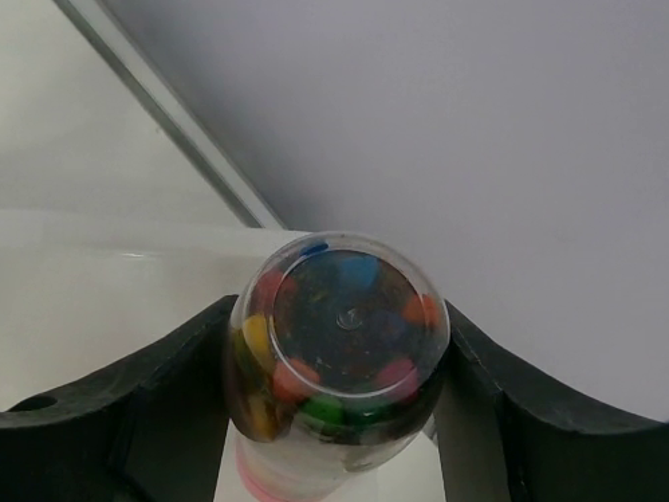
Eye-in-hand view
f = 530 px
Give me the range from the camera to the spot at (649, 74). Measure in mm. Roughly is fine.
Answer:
162 millimetres.
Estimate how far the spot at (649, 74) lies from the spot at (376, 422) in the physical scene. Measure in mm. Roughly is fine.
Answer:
142 millimetres.
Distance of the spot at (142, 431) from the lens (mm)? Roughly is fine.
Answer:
82 millimetres.
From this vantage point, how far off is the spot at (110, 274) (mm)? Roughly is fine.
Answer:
234 millimetres.
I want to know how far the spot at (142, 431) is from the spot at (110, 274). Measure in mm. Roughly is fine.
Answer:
168 millimetres.
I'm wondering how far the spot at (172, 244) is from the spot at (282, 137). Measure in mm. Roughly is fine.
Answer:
91 millimetres.
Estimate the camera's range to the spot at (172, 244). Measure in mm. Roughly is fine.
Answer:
232 millimetres.
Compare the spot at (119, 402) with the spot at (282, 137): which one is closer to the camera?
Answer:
The spot at (119, 402).
